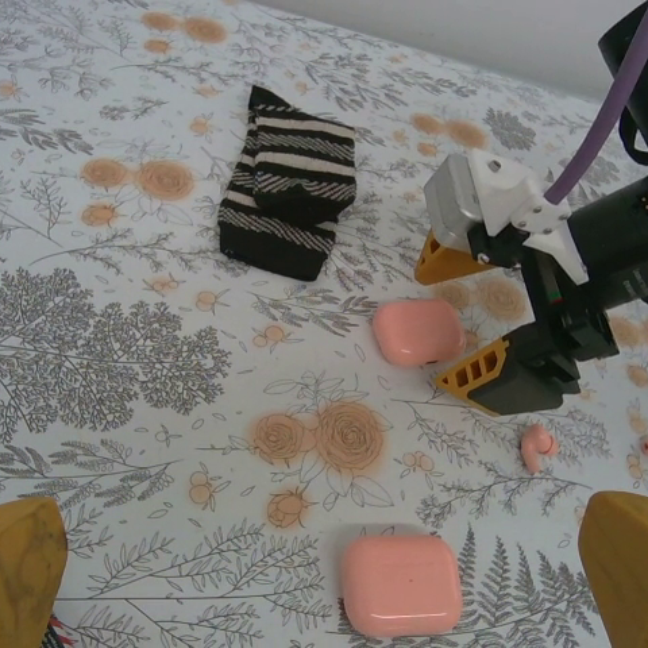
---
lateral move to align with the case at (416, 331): 6.2 centimeters to the right
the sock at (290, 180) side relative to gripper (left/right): left
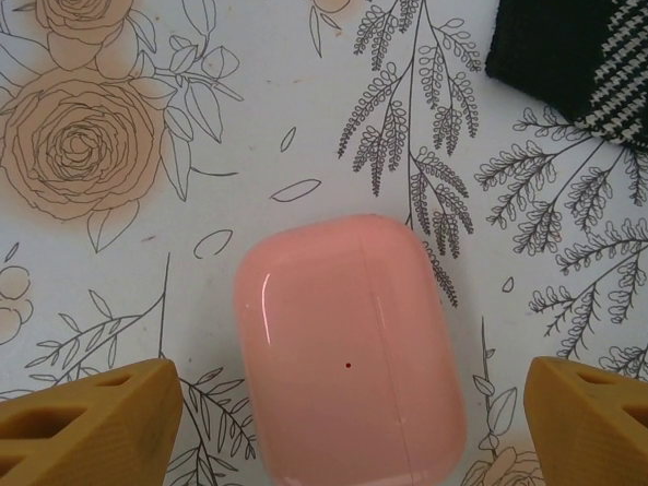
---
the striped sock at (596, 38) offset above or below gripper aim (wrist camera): 6.6 centimeters up
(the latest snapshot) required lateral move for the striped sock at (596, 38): right
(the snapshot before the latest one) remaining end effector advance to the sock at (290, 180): 33.7 centimeters
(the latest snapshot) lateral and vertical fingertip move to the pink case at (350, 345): 0.1 centimeters to the left, then 1.2 centimeters up
